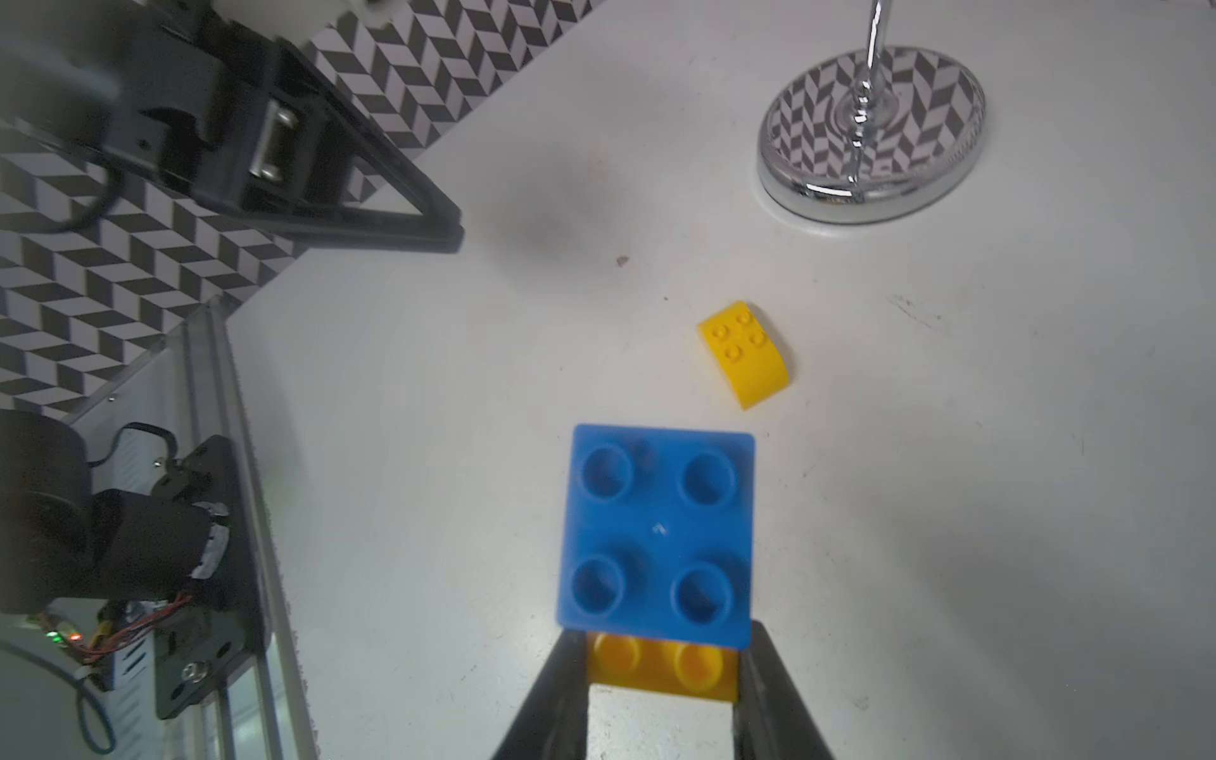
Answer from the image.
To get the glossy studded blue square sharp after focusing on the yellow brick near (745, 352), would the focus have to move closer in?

yes

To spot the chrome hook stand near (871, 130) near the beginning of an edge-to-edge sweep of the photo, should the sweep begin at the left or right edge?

right

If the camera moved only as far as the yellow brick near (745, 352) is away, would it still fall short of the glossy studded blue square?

no

